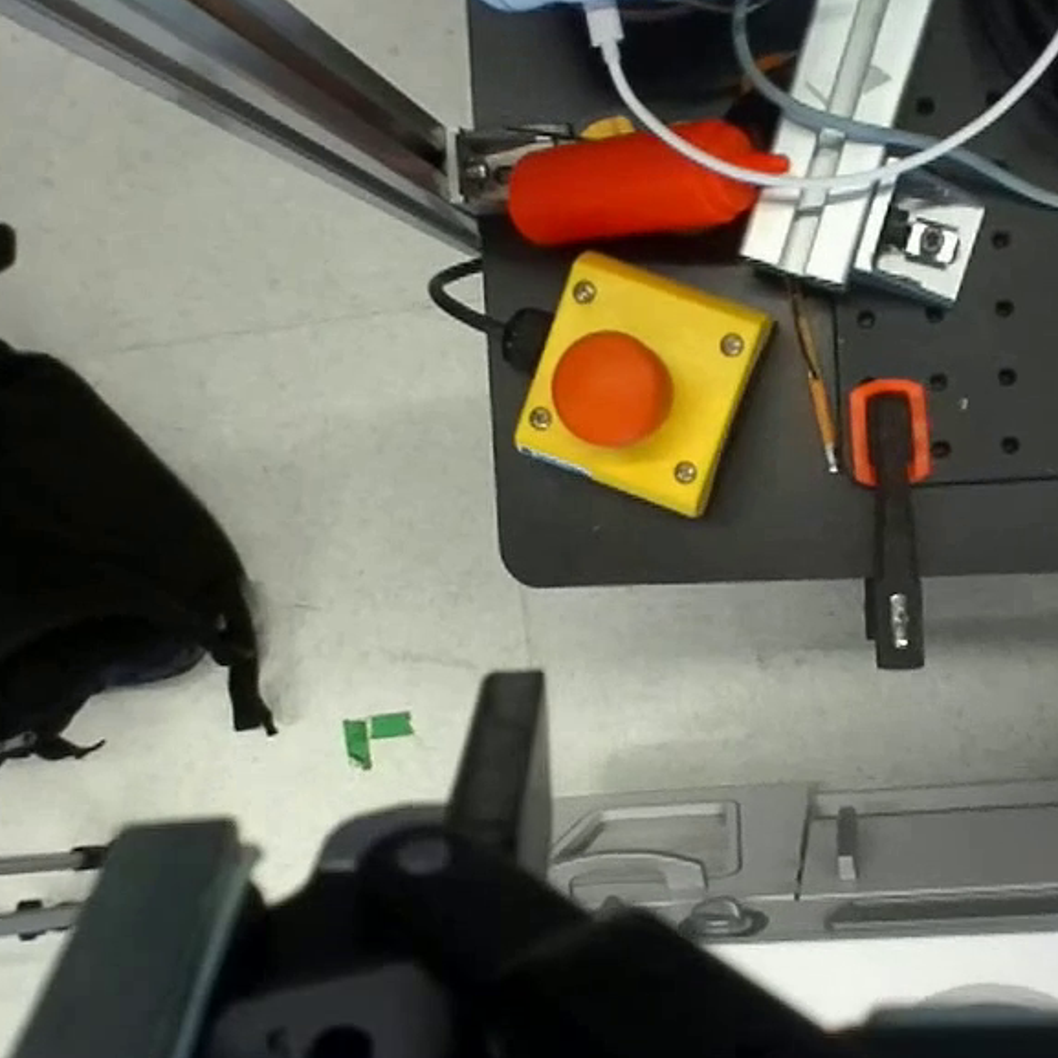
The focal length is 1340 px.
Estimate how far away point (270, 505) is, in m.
1.38
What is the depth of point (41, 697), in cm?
123.7
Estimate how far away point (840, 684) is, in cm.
131.8
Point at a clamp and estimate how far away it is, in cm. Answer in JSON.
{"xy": [884, 402], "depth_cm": 50.6}
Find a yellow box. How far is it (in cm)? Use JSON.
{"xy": [705, 334], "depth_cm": 48.4}
